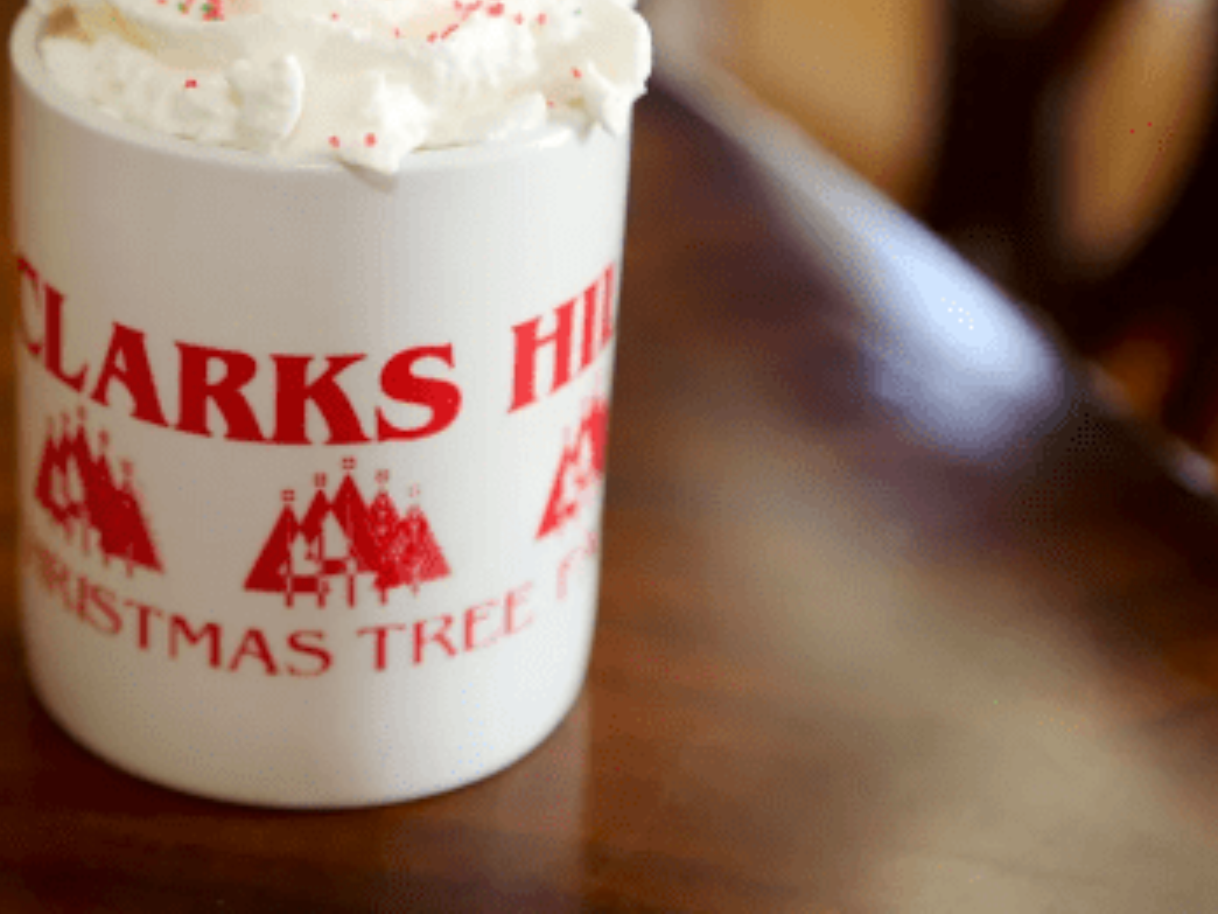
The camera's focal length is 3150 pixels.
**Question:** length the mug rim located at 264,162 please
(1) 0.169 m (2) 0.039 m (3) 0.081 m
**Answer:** (3)

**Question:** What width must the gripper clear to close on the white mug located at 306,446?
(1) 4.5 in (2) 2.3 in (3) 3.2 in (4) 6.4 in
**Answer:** (3)

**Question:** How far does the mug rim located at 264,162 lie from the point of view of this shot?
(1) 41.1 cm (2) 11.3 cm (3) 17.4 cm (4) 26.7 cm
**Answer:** (1)

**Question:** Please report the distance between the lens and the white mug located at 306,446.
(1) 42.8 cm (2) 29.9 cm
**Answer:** (1)

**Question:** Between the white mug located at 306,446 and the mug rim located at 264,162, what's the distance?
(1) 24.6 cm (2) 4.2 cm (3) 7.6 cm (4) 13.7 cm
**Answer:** (2)

